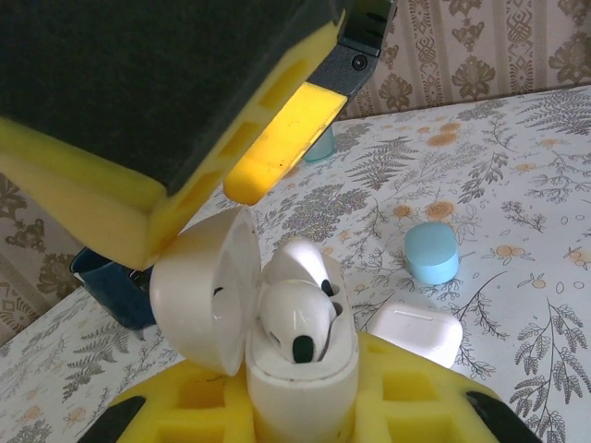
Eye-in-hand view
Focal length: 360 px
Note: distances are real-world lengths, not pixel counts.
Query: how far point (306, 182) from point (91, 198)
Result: about 19.6 in
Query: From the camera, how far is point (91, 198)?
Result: about 1.9 in
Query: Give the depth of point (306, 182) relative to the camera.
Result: about 21.3 in
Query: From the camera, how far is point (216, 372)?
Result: about 2.7 in
